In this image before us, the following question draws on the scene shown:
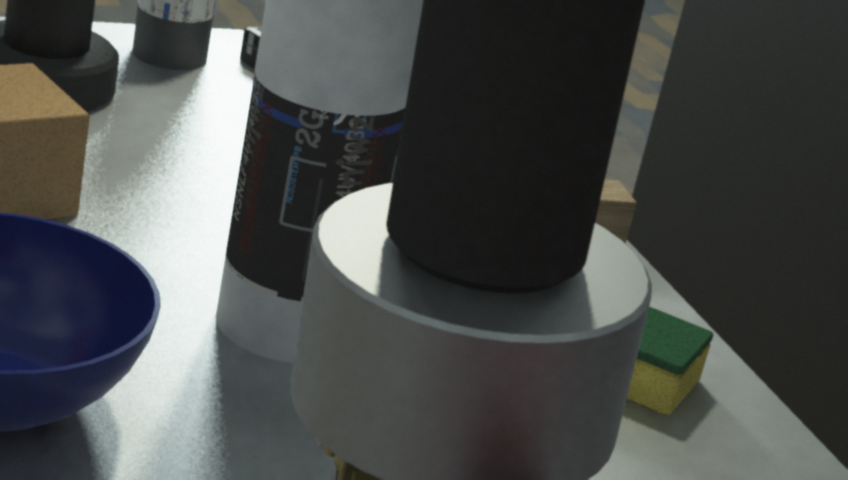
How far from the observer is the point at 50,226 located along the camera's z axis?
94.1cm

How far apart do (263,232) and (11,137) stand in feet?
0.621

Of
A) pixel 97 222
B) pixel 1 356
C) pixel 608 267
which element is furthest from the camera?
pixel 97 222

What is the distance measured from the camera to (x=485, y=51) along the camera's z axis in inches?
12.54

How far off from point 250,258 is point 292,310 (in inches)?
1.47

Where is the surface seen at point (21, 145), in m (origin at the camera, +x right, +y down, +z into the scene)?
(-0.244, -0.057, 1.042)

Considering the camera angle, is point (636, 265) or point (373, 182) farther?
point (373, 182)

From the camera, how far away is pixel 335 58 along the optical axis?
900 millimetres

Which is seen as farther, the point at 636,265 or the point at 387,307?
the point at 636,265

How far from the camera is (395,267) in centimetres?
34.4

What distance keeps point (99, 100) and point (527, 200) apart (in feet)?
3.121

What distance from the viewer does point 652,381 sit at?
3.289ft

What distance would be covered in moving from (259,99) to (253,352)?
0.486 feet

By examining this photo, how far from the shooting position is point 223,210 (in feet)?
3.738

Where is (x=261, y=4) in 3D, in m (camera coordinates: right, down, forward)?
(-0.368, -0.533, 3.896)

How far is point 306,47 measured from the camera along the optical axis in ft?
2.957

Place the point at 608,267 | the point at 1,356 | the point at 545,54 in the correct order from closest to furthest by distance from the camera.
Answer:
the point at 545,54 → the point at 608,267 → the point at 1,356

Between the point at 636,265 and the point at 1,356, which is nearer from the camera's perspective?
the point at 636,265

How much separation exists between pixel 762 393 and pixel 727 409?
38mm

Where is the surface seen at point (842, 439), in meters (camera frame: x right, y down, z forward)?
(0.340, 0.162, 1.398)

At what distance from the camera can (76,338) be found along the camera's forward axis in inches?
36.56

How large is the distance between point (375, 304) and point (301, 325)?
32 millimetres

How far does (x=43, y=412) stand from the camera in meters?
0.828
